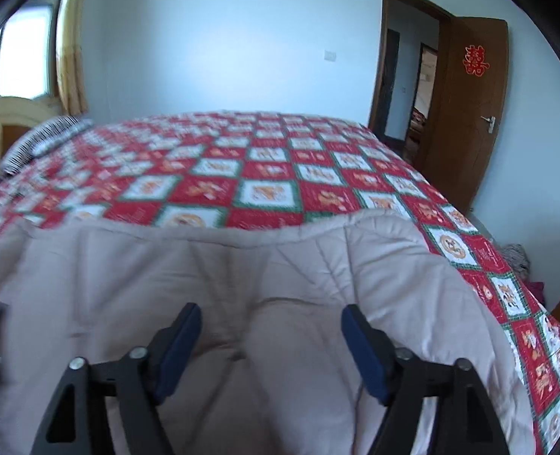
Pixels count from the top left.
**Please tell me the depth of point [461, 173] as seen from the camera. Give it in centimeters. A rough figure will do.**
About 159 centimeters.

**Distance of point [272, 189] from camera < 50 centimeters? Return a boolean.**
True

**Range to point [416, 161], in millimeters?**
About 2307 millimeters.

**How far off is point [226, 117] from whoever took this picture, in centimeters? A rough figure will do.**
About 89 centimeters.

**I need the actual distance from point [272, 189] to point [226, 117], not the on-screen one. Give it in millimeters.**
About 699 millimeters.

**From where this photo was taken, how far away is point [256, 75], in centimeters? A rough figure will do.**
About 163 centimeters.

